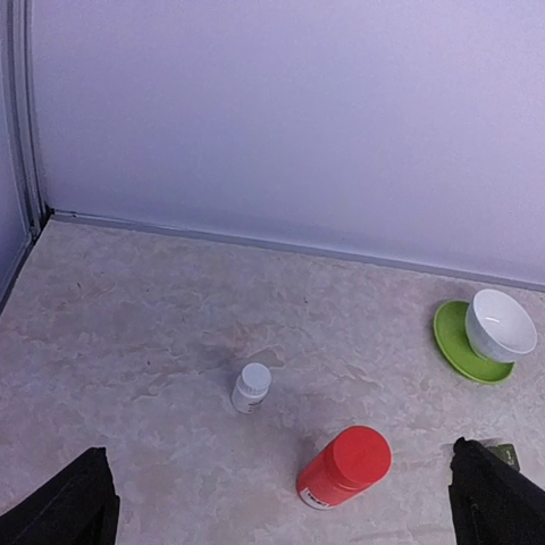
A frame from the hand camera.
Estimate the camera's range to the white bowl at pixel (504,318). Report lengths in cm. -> 54.8 cm
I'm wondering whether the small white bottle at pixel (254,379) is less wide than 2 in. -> yes
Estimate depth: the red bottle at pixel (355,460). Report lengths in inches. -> 11.5 in
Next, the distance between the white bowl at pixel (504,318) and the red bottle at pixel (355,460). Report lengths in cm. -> 39.3 cm
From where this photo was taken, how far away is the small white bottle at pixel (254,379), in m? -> 0.377 m
